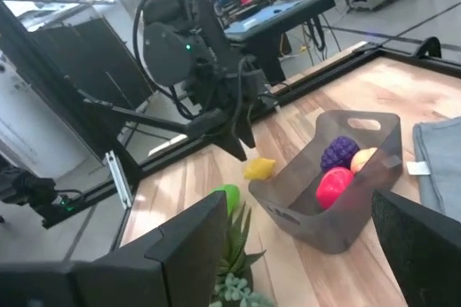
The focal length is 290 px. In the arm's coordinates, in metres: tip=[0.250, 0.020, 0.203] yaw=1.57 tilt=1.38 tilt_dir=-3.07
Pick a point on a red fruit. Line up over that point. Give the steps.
Red fruit: at (333, 184)
Where the gripper would land: below the picture
Offset right in the picture ≈ 0.004 m
Offset up in the picture ≈ 0.207 m
Picture right, in the arm's axes = (cos(yaw), sin(yaw)) = (cos(1.57), sin(1.57)) = (0.001, 1.000)
Picture up, in the arm's axes = (-sin(yaw), cos(yaw)) = (-1.000, 0.001)
Move = offset right * picture right + offset up * picture up = 0.004 * (0.001, 1.000) + 0.207 * (-1.000, 0.001) = (-0.207, 0.004) m
Goal = tip + move = (0.250, 0.020) + (-0.207, 0.004) = (0.043, 0.024) m
Distance to move = sqrt((-0.207)^2 + 0.004^2) = 0.207 m
Lined up before moving (within 0.02 m)? 0.207 >= 0.02, so no
